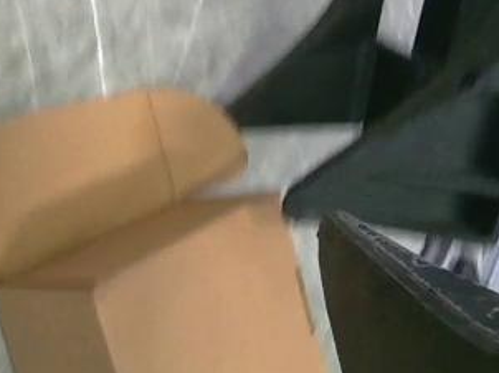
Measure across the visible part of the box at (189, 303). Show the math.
True span ≈ 12.3 cm
Opposite edges: (10, 354), (298, 273)
Span in the image = √((298 − 10)² + (354 − 273)²) = 299 px
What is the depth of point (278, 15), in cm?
41.9
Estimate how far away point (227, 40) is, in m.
0.38
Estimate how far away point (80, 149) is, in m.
0.28
